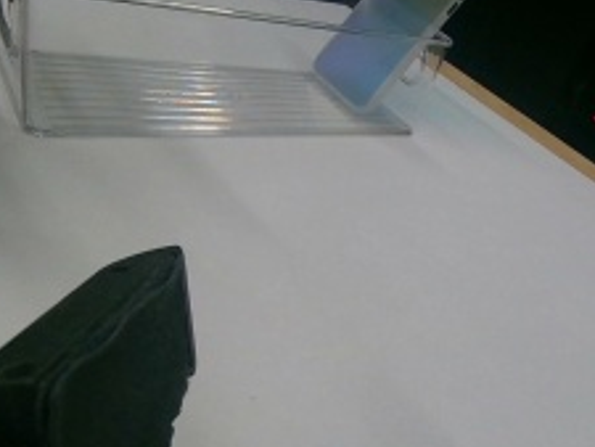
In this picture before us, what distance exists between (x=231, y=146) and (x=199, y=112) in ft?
0.112

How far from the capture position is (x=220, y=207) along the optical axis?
11.42 inches

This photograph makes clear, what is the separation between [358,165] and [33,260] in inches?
7.65

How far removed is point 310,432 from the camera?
0.646 ft

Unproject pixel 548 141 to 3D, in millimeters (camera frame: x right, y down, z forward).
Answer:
(256, -84, 554)

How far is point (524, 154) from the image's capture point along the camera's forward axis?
0.453 m

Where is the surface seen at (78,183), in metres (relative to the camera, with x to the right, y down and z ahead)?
(-0.096, -0.018, 0.278)

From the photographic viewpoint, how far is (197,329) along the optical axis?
22.3cm

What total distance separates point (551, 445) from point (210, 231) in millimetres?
173

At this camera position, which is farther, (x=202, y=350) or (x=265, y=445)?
(x=202, y=350)

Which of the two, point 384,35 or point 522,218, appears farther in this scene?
point 384,35

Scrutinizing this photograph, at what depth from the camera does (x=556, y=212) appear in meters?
0.382

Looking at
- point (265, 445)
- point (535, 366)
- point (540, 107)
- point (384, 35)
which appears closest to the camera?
point (265, 445)

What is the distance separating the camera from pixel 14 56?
0.994 feet

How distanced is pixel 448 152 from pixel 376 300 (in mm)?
193

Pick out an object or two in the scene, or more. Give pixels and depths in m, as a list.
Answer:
- phone case (405, 9): 0.408 m
- tray (167, 101): 0.358 m

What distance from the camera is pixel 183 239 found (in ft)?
0.865

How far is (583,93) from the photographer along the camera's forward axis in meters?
1.676
